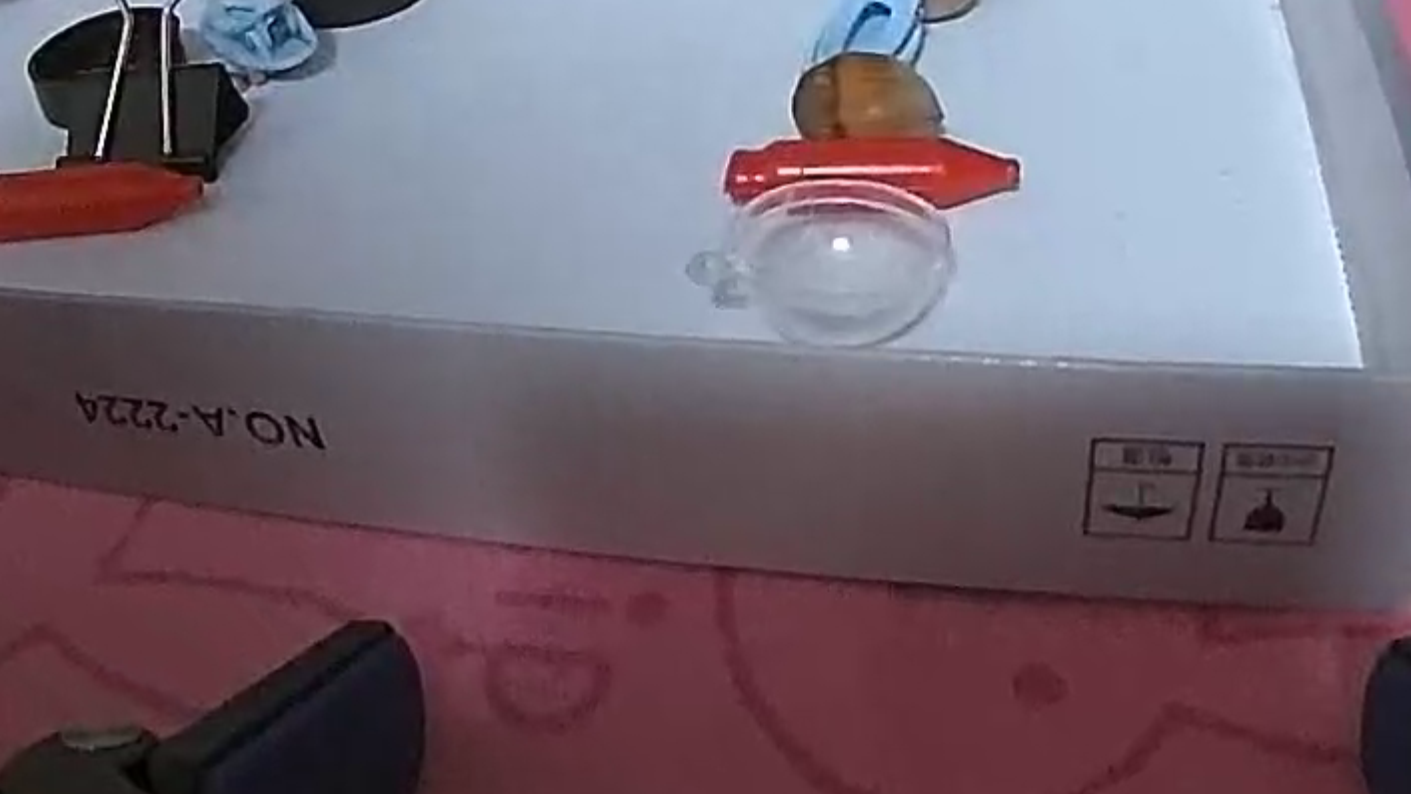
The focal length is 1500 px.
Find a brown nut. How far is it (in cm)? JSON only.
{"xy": [850, 95], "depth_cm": 24.0}
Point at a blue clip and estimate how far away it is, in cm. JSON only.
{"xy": [884, 5], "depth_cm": 27.3}
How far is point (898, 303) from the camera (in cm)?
21.7
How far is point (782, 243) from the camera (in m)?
0.231
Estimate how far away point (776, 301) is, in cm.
21.9
